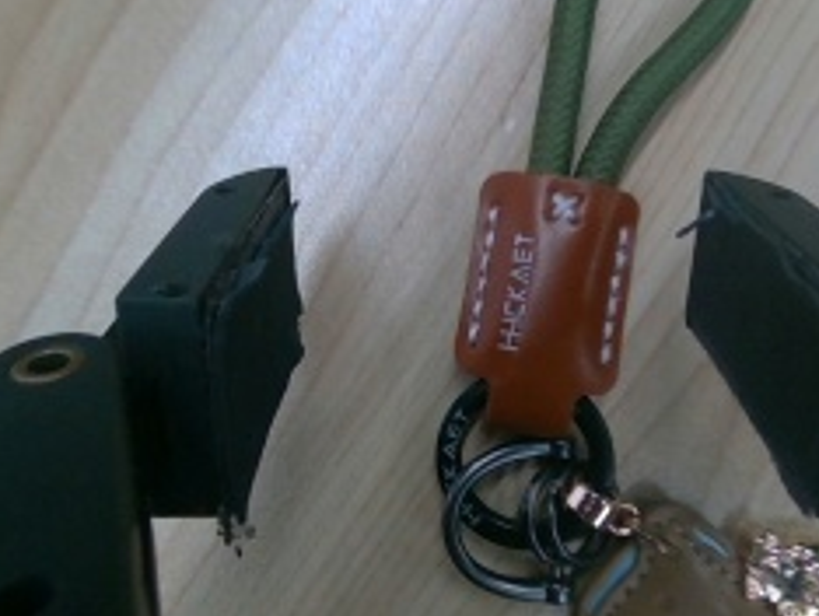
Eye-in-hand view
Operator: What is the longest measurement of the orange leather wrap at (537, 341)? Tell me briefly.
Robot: About 0.040 m.
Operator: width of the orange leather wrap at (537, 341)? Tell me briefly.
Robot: roughly 0.024 m
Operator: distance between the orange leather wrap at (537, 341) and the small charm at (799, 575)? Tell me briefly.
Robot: Around 0.057 m.
